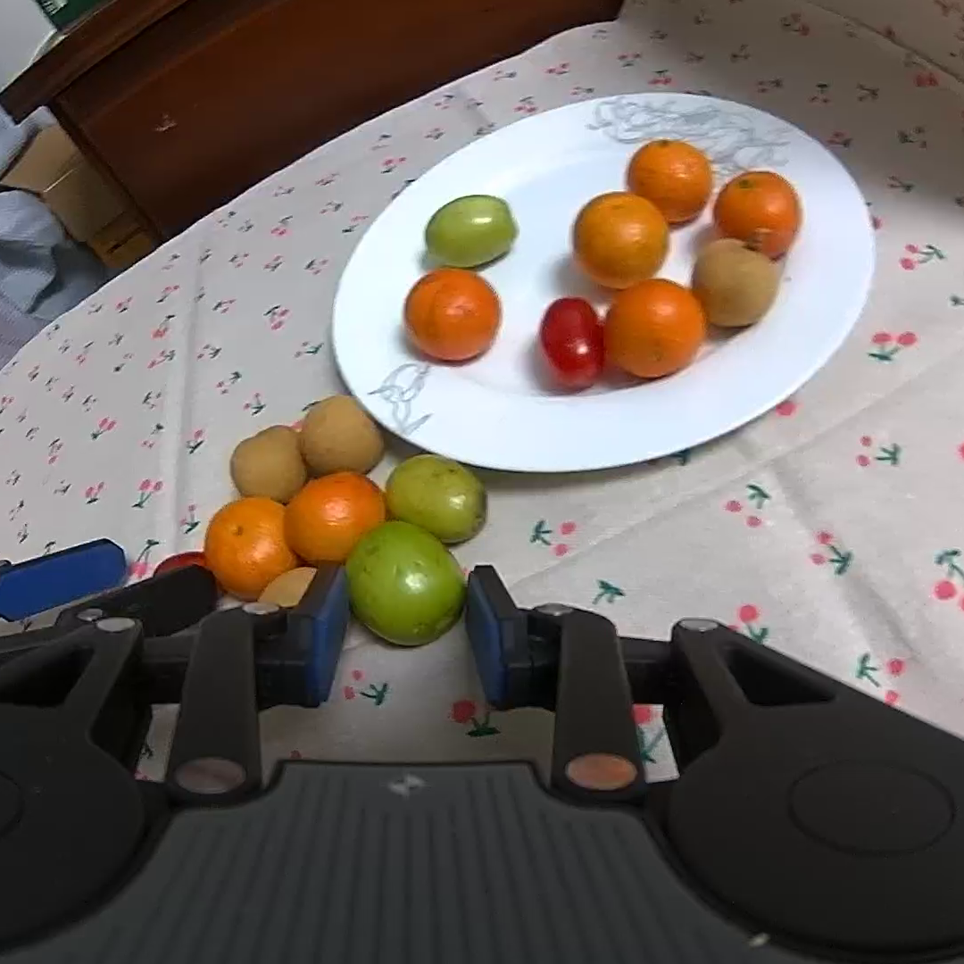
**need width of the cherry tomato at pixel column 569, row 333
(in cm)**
1.9

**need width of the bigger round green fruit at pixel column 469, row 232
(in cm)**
3.5

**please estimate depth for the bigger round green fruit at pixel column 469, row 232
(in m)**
0.243

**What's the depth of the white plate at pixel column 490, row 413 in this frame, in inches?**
7.9

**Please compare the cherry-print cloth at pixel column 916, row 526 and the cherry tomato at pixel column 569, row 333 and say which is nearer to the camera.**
cherry-print cloth

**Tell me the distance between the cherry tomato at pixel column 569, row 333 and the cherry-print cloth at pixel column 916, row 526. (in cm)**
11.4

